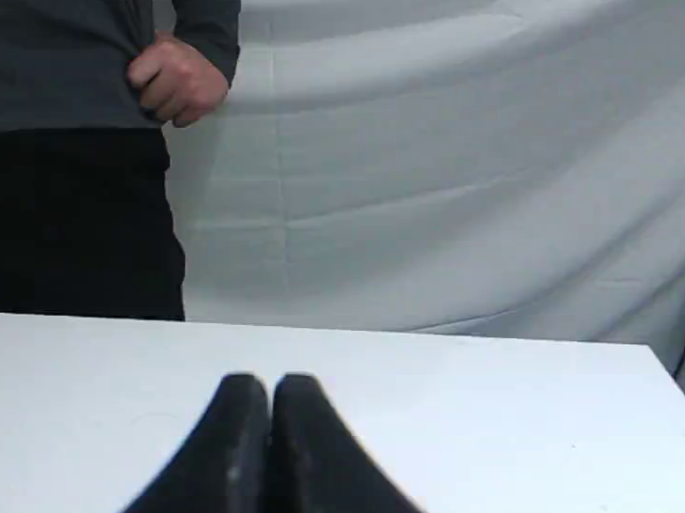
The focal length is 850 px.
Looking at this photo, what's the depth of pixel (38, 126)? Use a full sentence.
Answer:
Relative to the camera, pixel (38, 126) sits at a depth of 713 mm.
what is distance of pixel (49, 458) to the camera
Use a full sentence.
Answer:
Relative to the camera, pixel (49, 458) sits at a depth of 512 mm.
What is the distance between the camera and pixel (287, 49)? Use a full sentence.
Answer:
Looking through the camera, pixel (287, 49) is about 1086 mm away.
